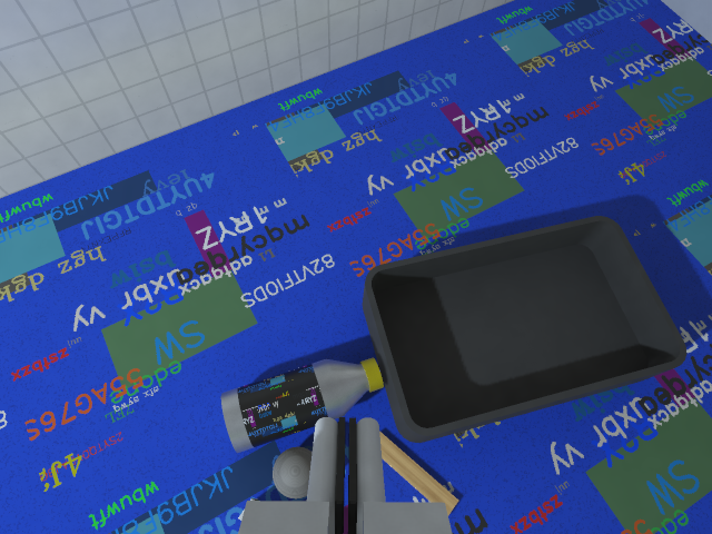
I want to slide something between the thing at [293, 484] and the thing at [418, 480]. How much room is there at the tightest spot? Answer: 5.0 cm
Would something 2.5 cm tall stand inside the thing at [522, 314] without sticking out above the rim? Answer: yes
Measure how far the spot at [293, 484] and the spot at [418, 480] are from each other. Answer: 11.8 cm
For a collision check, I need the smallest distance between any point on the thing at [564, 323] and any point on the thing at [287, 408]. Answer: 0.5 cm
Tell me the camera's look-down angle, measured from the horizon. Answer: 65°
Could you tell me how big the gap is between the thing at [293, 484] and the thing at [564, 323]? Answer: 8.0 cm
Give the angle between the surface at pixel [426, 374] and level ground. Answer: 0°
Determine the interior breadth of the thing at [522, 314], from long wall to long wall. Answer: 15.3 cm
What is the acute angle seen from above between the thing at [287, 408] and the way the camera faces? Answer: 67°
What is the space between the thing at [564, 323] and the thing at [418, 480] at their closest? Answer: 1.1 cm
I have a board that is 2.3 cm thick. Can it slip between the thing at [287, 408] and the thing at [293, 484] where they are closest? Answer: no
